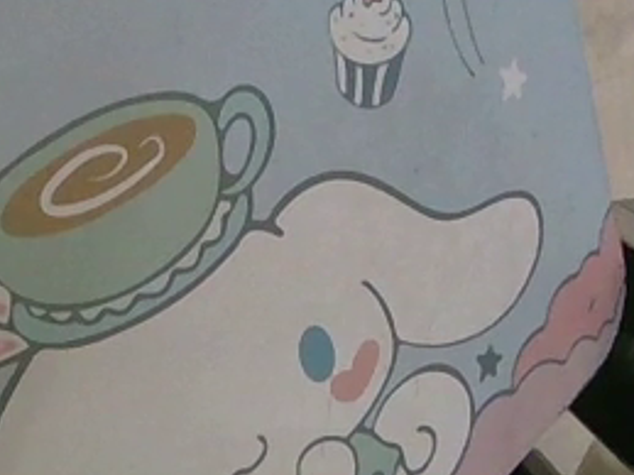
(1) Distance of the tin at <64, 42> from the lens?
Solution: ~9.2 centimeters
(2) depth from camera for the spot at pixel <170, 373>
Solution: ~10.5 centimeters
(3) please estimate depth for the spot at pixel <373, 126>
Solution: ~12.2 centimeters
(4) How far apart are the tin at <64, 42> and the spot at pixel <556, 250> in real space, point to point?
Solution: ~8.8 centimeters
(5) What's the range from the camera to the spot at pixel <488, 209>?
Solution: ~14.0 centimeters
(6) For the log: distance between the spot at pixel <282, 91> and the spot at pixel <94, 263>?
Solution: ~3.0 centimeters
(7) Estimate the real-world distance between the spot at pixel <170, 155> and the spot at pixel <170, 373>.
Solution: ~2.4 centimeters
